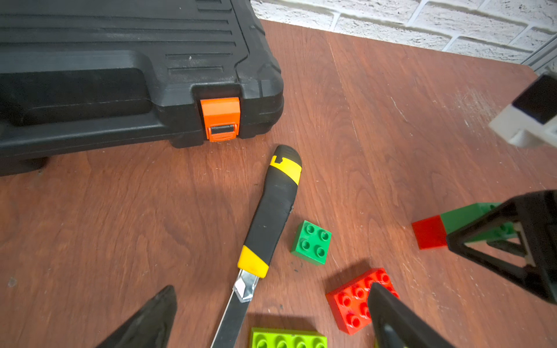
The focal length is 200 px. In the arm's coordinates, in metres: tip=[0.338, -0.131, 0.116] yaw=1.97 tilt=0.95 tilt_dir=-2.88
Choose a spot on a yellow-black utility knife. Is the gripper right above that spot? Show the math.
Yellow-black utility knife: at (275, 204)
Spot straight below the gripper: (255, 287)
Offset right in the image: about 0.019 m
Offset up in the image: about 0.072 m
Image right, in the arm's axes = (cos(yaw), sin(yaw)) = (cos(1.97), sin(1.97)) = (-0.389, 0.921)
Image up, in the arm's axes = (-sin(yaw), cos(yaw)) = (-0.921, -0.389)
Move = offset right * image right + offset up * image up = 0.019 * (-0.389, 0.921) + 0.072 * (-0.921, -0.389) = (-0.074, -0.011) m
Target = tip + move = (0.338, -0.131) + (-0.074, -0.011) = (0.264, -0.142) m
Length of the move = sqrt((-0.074)^2 + (-0.011)^2) = 0.075 m
Lined up (within 0.02 m)? 0.075 >= 0.02, so no
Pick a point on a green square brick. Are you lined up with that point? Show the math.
Green square brick: at (312, 241)
Spot straight below the gripper: (255, 287)
Offset right in the image: about 0.055 m
Offset up in the image: about 0.039 m
Image right, in the arm's axes = (cos(yaw), sin(yaw)) = (cos(1.97), sin(1.97)) = (-0.389, 0.921)
Image up, in the arm's axes = (-sin(yaw), cos(yaw)) = (-0.921, -0.389)
Move = offset right * image right + offset up * image up = 0.055 * (-0.389, 0.921) + 0.039 * (-0.921, -0.389) = (-0.057, 0.035) m
Target = tip + move = (0.338, -0.131) + (-0.057, 0.035) = (0.281, -0.096) m
Length of the move = sqrt((-0.057)^2 + 0.035^2) = 0.067 m
Lined up (within 0.02 m)? 0.067 >= 0.02, so no
